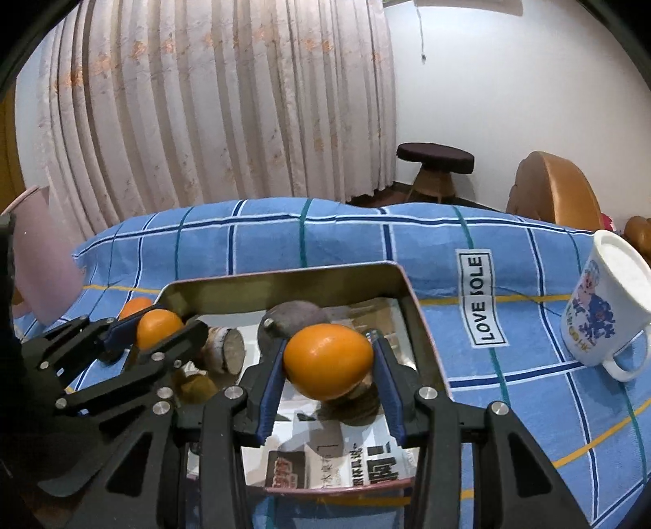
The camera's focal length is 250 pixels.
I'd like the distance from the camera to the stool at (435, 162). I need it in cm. Around 150.0 centimeters
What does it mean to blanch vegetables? boil briefly, then chill in ice water
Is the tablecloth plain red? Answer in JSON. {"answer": "no"}
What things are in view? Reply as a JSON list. ["robot gripper", "orange round objects", "tray", "newspaper", "grey rounded object", "mug", "tablecloth", "curtain", "stool", "brown chair", "pink container"]
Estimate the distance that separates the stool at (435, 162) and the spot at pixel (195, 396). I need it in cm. Around 183.9 centimeters
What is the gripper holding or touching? a round orange object
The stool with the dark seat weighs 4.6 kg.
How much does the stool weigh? The stool weighs 4.6 kg.
